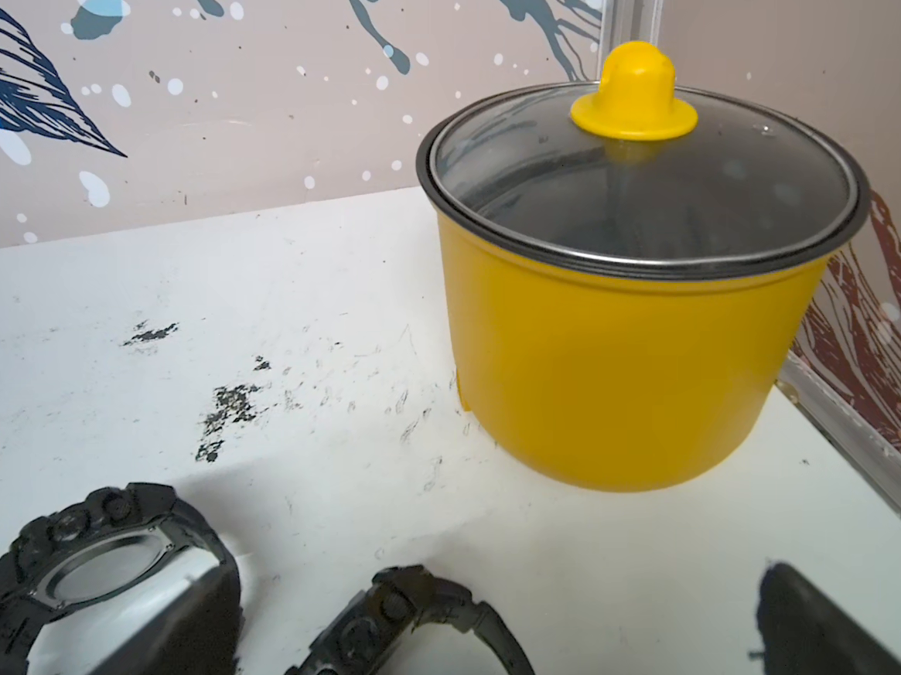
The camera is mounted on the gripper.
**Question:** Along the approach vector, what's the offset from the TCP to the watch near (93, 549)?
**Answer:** The watch near (93, 549): 0.055 m.

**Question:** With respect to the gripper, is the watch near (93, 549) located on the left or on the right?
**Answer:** Left, as far as I can tell.

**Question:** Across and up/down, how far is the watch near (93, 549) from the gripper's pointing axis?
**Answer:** The gripper should go 0.136 m to the left and 0.060 m down.

